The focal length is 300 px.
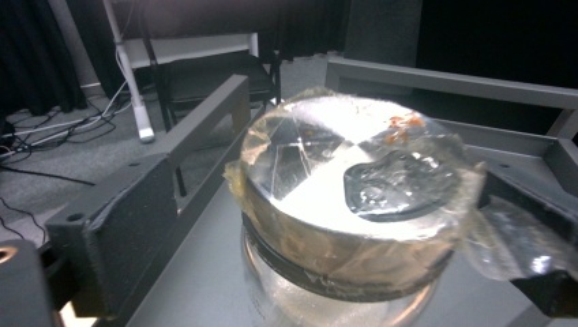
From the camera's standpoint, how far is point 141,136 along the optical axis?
1908 millimetres

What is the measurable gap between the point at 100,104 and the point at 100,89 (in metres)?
0.185

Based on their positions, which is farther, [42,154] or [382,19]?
[42,154]

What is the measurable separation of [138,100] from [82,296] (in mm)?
2274

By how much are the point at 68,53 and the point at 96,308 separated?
8.928 ft

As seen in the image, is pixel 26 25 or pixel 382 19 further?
pixel 26 25

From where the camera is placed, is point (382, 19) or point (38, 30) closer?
point (382, 19)

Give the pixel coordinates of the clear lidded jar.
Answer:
(348, 205)

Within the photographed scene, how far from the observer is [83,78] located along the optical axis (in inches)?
91.06

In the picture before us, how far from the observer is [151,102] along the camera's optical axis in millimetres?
2288

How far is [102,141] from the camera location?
1.922 m

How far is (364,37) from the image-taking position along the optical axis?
1154 mm

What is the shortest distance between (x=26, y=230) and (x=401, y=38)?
181.6 cm

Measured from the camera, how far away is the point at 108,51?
7.174 ft

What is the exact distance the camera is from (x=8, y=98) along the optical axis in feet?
6.690

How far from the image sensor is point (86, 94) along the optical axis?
2.365m

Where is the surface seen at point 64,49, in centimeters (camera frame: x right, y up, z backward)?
(-160.6, 81.7, -209.8)

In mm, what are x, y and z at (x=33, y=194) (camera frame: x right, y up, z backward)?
(-1326, -157, -1520)
